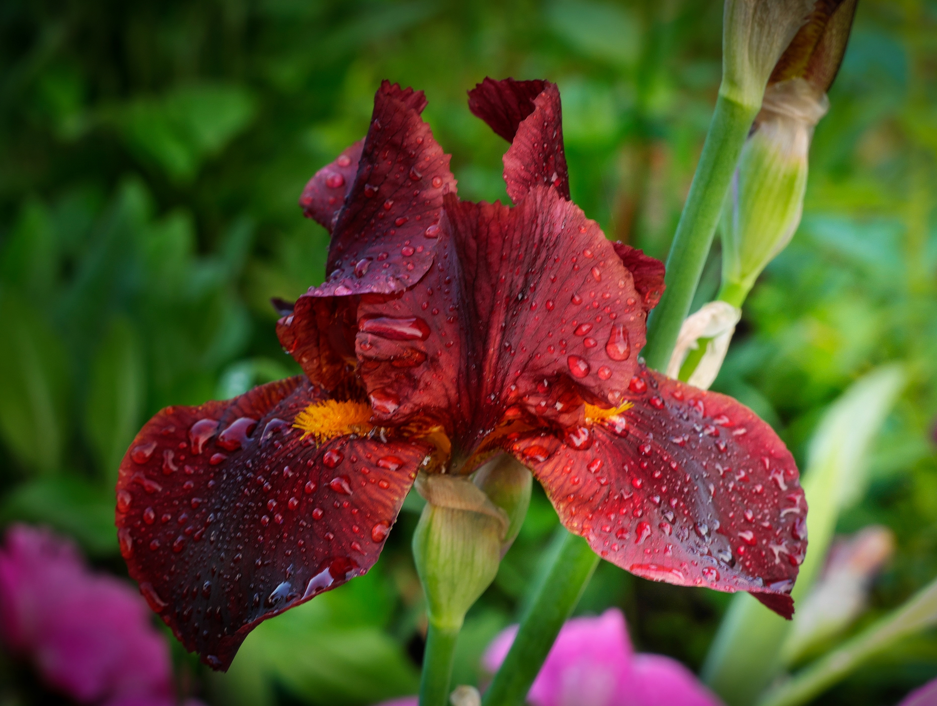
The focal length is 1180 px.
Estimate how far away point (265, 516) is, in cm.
19.3
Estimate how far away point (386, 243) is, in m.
0.202
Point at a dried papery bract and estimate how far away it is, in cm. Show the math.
Location: (715, 343)
Opposite edges: (687, 381), (725, 301)
Span in pixels = sqrt((725 - 687)^2 + (381 - 301)^2) = 89 px
True span: about 1.7 cm
Distance = focal length * true span / span in pixels = 1180 * 1.7 / 89 = 22.5 cm
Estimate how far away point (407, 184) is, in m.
0.203
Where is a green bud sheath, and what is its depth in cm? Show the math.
Location: (768, 185)
Opposite edges: (731, 303), (802, 79)
Span in pixels = sqrt((802 - 731)^2 + (303 - 79)^2) = 235 px
True span: about 4.4 cm
Distance = focal length * true span / span in pixels = 1180 * 4.4 / 235 = 22.1 cm
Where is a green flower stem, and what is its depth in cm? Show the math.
Location: (698, 226)
Opposite edges: (651, 366), (735, 102)
Span in pixels = sqrt((735 - 651)^2 + (366 - 102)^2) = 277 px
True span: about 4.9 cm
Distance = focal length * true span / span in pixels = 1180 * 4.9 / 277 = 20.9 cm
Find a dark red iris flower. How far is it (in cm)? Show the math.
Location: (454, 397)
Opposite edges: (126, 458), (750, 411)
Span in pixels = sqrt((750 - 126)^2 + (458 - 411)^2) = 626 px
True span: about 10.4 cm
Distance = focal length * true span / span in pixels = 1180 * 10.4 / 626 = 19.6 cm
